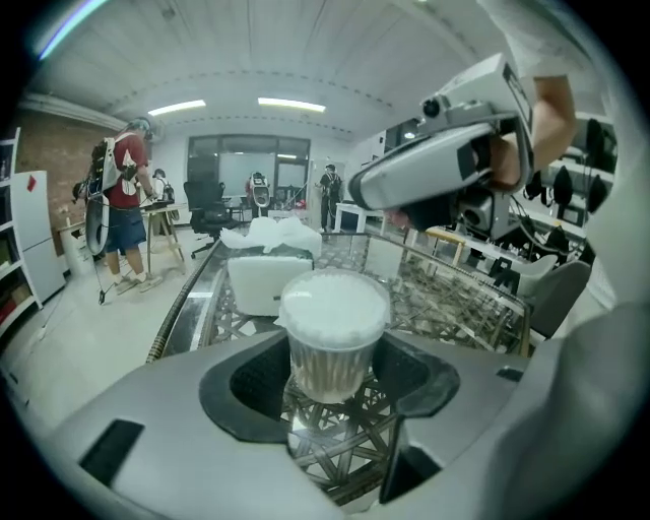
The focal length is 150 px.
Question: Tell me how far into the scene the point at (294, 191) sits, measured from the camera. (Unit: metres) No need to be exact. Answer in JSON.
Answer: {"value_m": 4.4}

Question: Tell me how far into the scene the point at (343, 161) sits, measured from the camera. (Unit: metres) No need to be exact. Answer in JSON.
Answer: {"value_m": 4.4}

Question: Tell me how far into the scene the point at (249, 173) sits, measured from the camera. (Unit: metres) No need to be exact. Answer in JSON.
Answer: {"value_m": 3.8}

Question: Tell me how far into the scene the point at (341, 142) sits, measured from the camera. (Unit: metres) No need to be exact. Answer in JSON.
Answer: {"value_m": 4.1}

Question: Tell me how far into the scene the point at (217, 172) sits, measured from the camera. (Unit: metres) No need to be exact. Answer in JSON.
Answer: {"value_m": 3.5}

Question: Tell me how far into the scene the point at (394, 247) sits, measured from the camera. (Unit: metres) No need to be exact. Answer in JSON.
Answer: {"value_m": 0.6}

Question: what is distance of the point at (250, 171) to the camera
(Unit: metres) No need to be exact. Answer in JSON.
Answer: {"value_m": 3.8}

